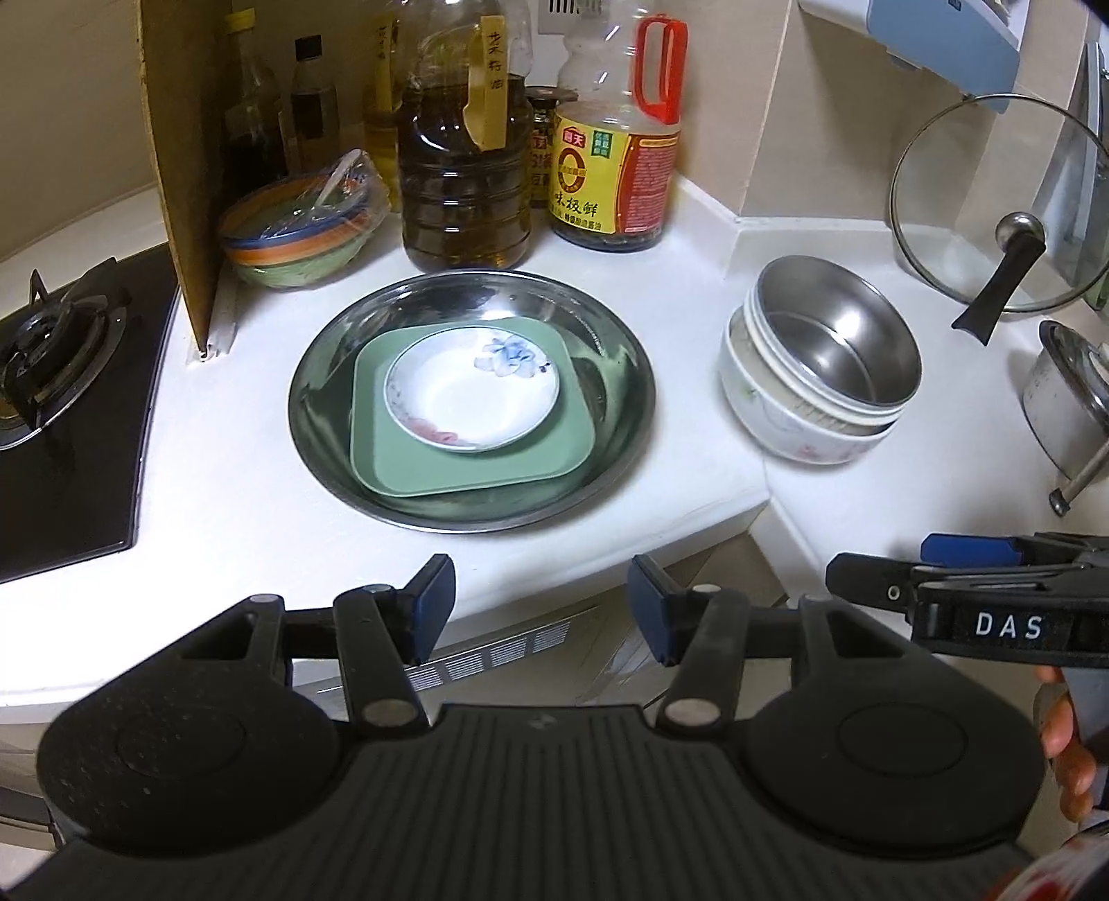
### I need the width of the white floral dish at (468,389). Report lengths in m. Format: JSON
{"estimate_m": 0.103}

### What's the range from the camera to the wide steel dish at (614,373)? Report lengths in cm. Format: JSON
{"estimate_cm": 30.9}

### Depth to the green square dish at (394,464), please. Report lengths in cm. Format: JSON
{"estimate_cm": 28.3}

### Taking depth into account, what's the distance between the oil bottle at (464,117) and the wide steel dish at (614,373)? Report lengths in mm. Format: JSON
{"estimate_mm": 215}

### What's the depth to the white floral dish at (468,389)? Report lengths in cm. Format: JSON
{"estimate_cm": 32.1}

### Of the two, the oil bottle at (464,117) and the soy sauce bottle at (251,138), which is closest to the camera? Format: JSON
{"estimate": "oil bottle"}

